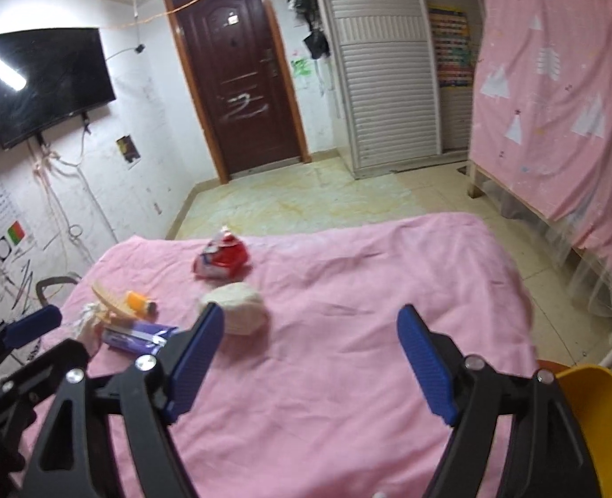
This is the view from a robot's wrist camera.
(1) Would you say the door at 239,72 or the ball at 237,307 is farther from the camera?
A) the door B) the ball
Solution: A
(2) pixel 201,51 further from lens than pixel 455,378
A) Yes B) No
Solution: A
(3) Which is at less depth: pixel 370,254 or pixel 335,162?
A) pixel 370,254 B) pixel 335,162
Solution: A
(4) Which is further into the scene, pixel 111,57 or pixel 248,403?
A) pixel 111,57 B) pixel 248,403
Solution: A
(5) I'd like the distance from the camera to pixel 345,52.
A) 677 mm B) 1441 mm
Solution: B
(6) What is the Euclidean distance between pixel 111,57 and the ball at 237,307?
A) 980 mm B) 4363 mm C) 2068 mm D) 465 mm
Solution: C
